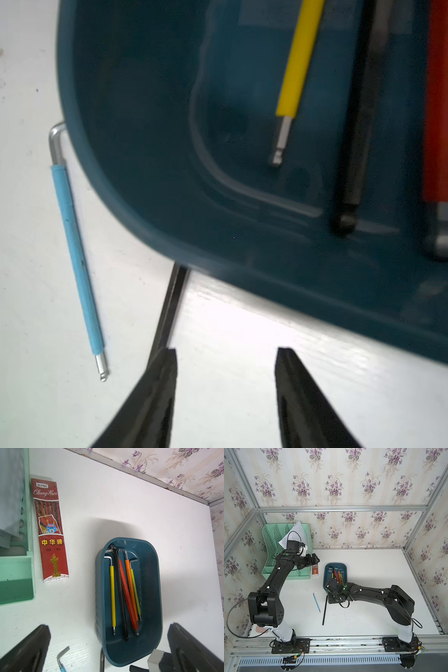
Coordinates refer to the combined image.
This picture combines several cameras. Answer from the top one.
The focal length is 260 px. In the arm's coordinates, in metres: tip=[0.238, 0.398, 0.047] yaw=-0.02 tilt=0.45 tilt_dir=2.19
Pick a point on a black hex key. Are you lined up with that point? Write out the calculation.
Black hex key: pixel (171, 305)
Going straight down, the gripper lands at: (242, 310)
Offset right in the picture: about -0.039 m
Offset up in the picture: about -0.002 m
Picture right, in the arm's axes = (cos(yaw), sin(yaw)) = (cos(-0.02), sin(-0.02)) = (1.000, -0.020)
Picture up, in the arm's axes = (-sin(yaw), cos(yaw)) = (0.020, 1.000)
Move = offset right * picture right + offset up * picture up = -0.039 * (1.000, -0.020) + (-0.002) * (0.020, 1.000) = (-0.039, -0.001) m
Goal = tip + move = (0.238, 0.398) + (-0.039, -0.001) = (0.199, 0.397) m
Length of the move = sqrt((-0.039)^2 + (-0.001)^2) = 0.039 m
Lined up (within 0.02 m)? 0.039 >= 0.02, so no
